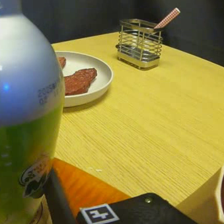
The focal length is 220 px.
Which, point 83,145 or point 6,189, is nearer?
point 6,189

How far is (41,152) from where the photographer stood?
92 mm

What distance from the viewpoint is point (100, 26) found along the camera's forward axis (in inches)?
31.02

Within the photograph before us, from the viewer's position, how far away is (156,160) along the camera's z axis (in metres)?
0.25

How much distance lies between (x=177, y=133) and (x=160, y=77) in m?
0.18

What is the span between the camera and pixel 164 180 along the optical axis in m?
0.23

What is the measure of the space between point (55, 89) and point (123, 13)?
35.24 inches

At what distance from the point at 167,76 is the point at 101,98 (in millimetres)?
180

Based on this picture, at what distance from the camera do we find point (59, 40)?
691mm

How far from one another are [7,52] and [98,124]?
233mm

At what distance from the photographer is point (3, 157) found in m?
0.08

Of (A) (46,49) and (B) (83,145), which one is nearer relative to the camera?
(A) (46,49)

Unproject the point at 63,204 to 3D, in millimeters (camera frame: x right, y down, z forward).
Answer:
(-18, 53, 98)

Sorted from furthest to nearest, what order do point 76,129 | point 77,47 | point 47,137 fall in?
point 77,47, point 76,129, point 47,137

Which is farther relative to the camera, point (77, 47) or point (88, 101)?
point (77, 47)

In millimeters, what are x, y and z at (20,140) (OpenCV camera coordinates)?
(-33, 13, 76)

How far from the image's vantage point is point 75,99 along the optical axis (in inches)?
11.78

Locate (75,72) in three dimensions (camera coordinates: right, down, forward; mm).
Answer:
(-65, -82, 385)

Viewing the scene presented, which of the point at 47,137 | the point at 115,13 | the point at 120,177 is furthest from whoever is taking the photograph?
the point at 115,13

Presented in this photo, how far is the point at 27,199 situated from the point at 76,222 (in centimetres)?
4.3

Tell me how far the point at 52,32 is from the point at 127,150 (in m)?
0.57

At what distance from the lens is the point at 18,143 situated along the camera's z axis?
0.250ft

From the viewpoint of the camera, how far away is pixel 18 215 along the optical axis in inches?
4.67
